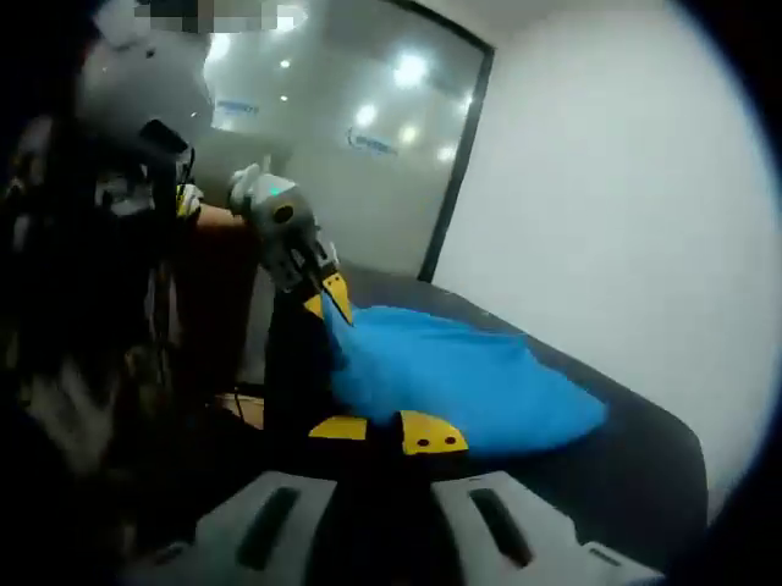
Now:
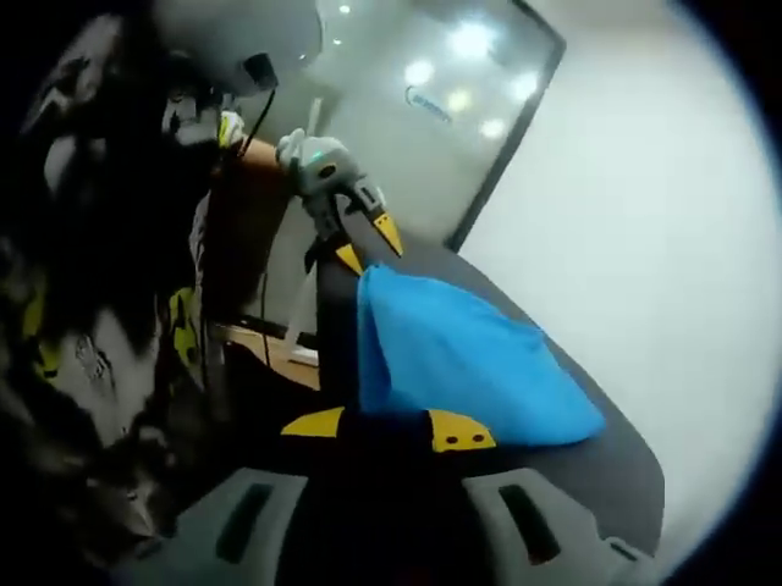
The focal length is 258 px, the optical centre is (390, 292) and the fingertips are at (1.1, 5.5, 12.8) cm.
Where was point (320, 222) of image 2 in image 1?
[280, 273]
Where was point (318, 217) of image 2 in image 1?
[276, 268]
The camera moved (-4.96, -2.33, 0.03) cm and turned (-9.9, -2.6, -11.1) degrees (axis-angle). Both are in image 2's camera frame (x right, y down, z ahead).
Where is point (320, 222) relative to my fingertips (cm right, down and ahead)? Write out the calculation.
Same point in image 1: (280, 273)
Lens distortion: too large to triangulate
Depth ≈ 31.0 cm
Right of the camera ≈ -8.8 cm
Down from the camera ≈ -8.8 cm
From the fingertips = (right, down, depth) - fingertips = (-8.8, -8.8, 31.0) - (1.1, 5.5, 12.8) = (-9.9, -14.3, 18.2) cm
Between the fingers? no
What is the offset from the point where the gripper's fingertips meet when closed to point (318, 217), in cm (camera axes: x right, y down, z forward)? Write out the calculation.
Same point in image 1: (276, 268)
Lens distortion: too large to triangulate
Depth ≈ 31.0 cm
Right of the camera ≈ -9.2 cm
Down from the camera ≈ -9.5 cm
From the fingertips = (right, down, depth) - fingertips = (-9.2, -9.5, 31.0) - (1.1, 5.5, 12.8) = (-10.3, -15.0, 18.2) cm
Between the fingers? no
